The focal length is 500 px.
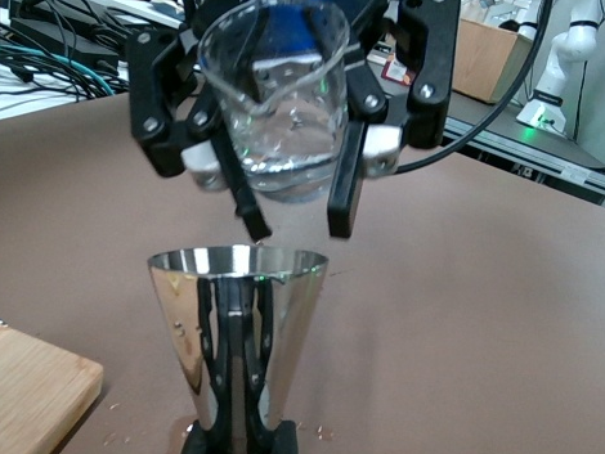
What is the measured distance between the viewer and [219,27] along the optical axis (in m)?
0.19

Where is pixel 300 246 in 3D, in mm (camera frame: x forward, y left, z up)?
(487, 2, -19)

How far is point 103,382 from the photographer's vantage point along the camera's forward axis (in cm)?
25.7

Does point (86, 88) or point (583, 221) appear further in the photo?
point (583, 221)

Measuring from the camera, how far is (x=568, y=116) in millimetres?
2382

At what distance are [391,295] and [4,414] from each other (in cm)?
33.1

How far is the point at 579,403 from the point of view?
0.39 metres

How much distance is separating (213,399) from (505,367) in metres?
0.36

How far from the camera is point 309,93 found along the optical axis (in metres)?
0.18

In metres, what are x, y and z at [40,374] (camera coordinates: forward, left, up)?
(0.225, 0.125, -0.070)

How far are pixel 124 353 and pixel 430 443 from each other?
0.630 ft

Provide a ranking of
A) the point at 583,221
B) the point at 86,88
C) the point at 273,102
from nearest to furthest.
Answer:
the point at 273,102 < the point at 86,88 < the point at 583,221

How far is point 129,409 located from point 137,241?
17.7 centimetres

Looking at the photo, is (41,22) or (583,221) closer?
(41,22)

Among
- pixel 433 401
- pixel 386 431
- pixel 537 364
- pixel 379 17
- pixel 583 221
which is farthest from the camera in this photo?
pixel 583 221

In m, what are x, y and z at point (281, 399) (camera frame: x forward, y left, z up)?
(0.115, 0.005, -0.041)

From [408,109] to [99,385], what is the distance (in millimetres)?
195

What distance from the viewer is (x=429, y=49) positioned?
21.2cm

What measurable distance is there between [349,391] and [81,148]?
1.298 ft

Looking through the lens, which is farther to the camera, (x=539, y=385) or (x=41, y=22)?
(x=41, y=22)

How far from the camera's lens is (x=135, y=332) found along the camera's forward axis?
300 mm

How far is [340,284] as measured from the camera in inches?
17.44

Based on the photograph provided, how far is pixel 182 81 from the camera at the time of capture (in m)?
0.24
